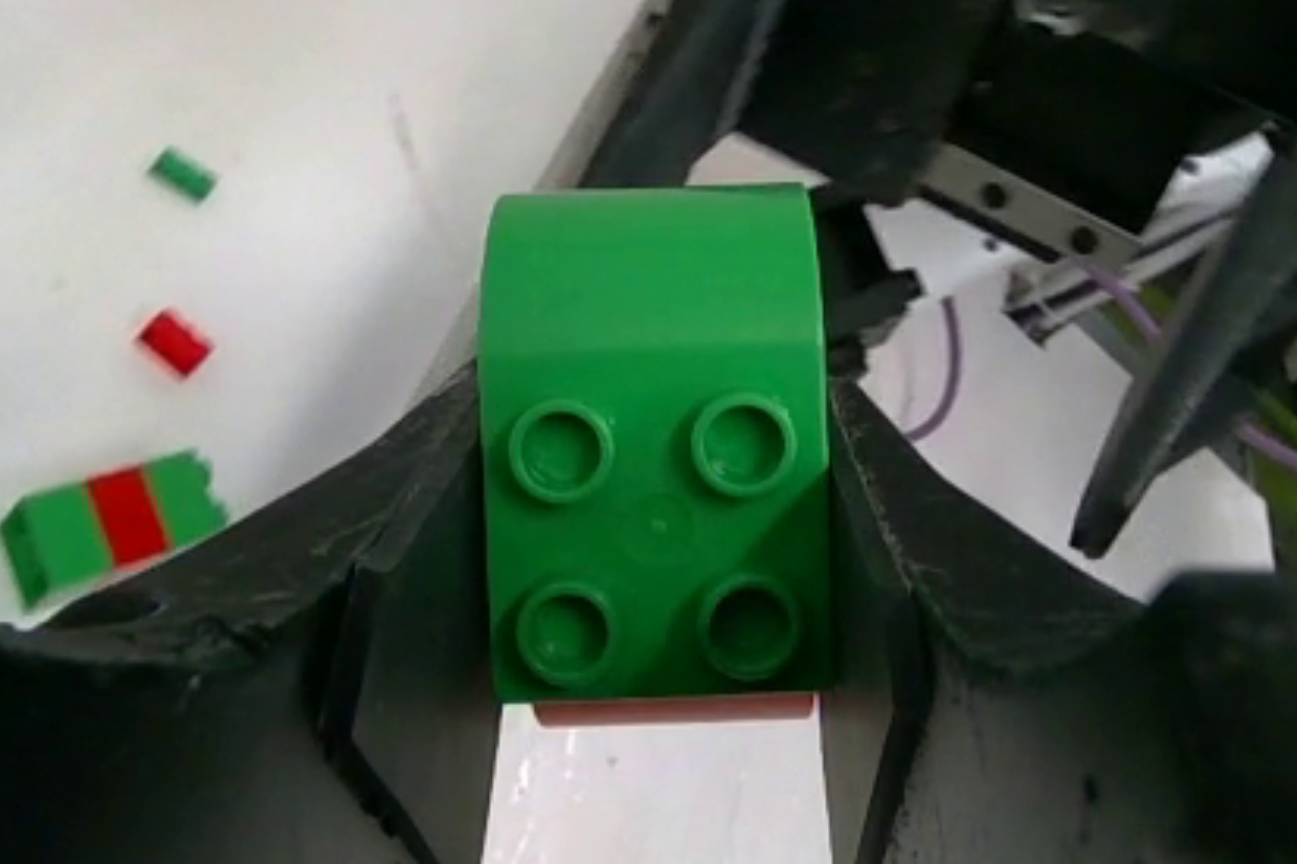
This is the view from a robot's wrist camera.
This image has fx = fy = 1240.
<question>Would the green brick at column 58, row 545 be on the left or right hand side of a person facing the camera head-on?
[1] right
[2] left</question>
<answer>1</answer>
<question>Which of the green brick at column 58, row 545 or the green lego at column 648, row 322 could the wrist camera touch with a longer straight move?
[1] the green brick
[2] the green lego</question>
<answer>1</answer>
<question>Is it untrue that the green lego at column 648, row 322 is not right of the green brick at column 58, row 545?
[1] yes
[2] no</question>
<answer>1</answer>
<question>Raising the minimum range of a depth filter until one of the green lego at column 648, row 322 or the green brick at column 58, row 545 is dropped, which goes first?
[1] the green lego
[2] the green brick</question>
<answer>1</answer>
<question>In a NumPy image array indexed as img[row, col] with row 0 at the top, is the row index of the green brick at column 58, row 545 smaller than that of the green lego at column 648, row 322?
[1] no
[2] yes</question>
<answer>1</answer>
